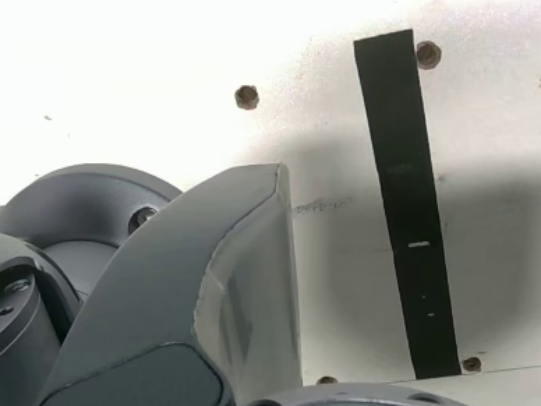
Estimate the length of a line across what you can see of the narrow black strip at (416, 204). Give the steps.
Actual span ≈ 2.0 cm
Edge pixels: (385, 209), (437, 201)
Apparent span = √((437 - 385)² + (209 - 201)²) = 53 px
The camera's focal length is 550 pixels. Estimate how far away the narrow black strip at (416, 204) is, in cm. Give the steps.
Distance = focal length × actual span / apparent span = 550 × 2.0 / 53 = 20.8 cm
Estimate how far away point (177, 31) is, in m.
0.189
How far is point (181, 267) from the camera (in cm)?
8.7
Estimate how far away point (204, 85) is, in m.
0.196
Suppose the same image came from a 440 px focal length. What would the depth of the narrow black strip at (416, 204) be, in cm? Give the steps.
Distance = focal length × actual span / apparent span = 440 × 2.0 / 53 = 16.6 cm
